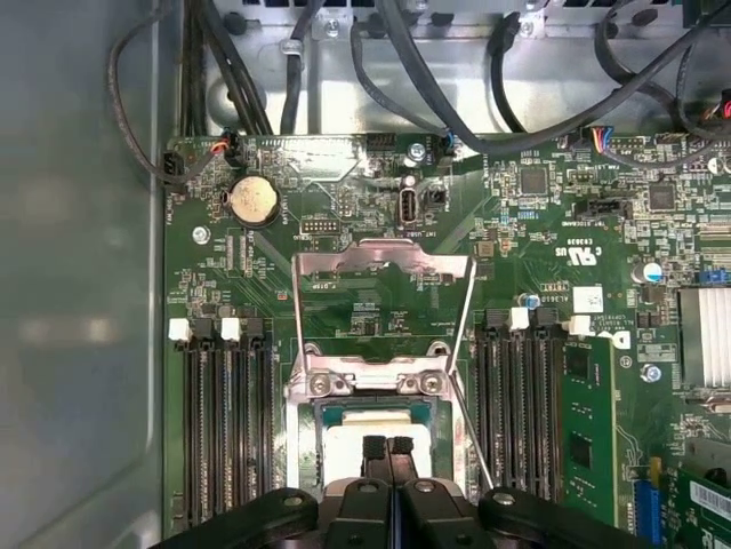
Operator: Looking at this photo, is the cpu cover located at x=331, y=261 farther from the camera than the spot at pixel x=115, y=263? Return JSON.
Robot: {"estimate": true}
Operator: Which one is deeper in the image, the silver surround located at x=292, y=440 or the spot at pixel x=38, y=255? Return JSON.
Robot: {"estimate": "silver surround located at x=292, y=440"}
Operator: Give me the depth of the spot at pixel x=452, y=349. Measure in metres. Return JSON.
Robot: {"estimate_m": 0.195}
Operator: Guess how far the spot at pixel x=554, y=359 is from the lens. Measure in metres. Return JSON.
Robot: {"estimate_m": 0.191}
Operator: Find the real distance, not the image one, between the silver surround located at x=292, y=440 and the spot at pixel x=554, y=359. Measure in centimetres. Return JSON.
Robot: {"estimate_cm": 11.5}
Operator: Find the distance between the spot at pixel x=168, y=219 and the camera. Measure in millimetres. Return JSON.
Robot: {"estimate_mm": 197}
